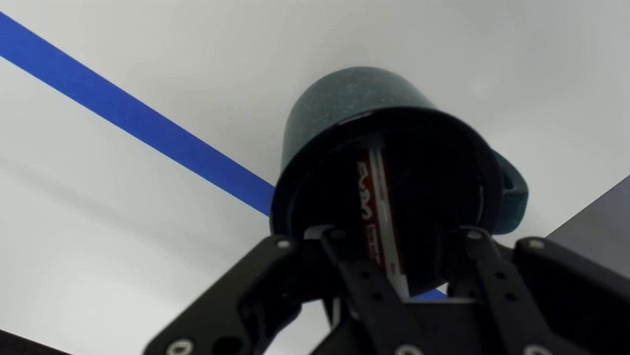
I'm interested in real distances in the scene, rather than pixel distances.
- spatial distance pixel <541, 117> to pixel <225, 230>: 228 mm.
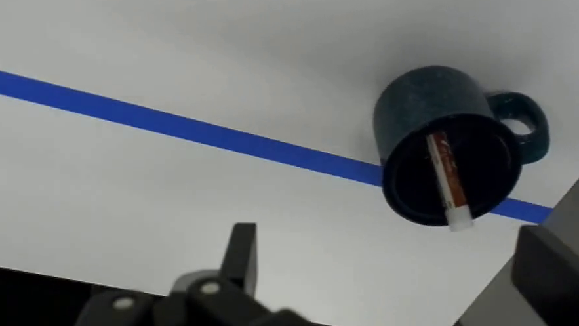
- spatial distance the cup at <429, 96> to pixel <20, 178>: 390 mm.
